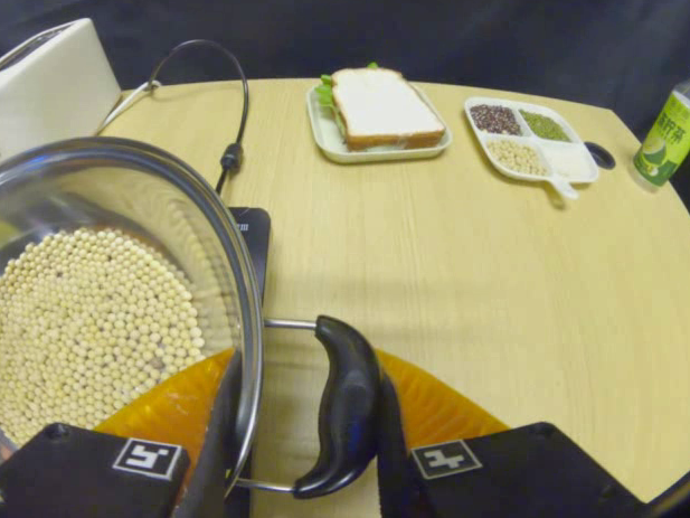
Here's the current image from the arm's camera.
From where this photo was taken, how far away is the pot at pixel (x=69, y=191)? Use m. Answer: 0.187 meters
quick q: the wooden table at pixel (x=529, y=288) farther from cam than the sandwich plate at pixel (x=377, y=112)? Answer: No
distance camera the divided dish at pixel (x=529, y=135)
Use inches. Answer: 15.0 inches
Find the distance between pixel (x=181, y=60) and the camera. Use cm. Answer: 44.7 centimeters
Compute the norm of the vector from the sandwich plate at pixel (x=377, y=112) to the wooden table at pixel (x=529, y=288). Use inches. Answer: 9.8 inches
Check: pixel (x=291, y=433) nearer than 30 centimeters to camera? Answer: Yes
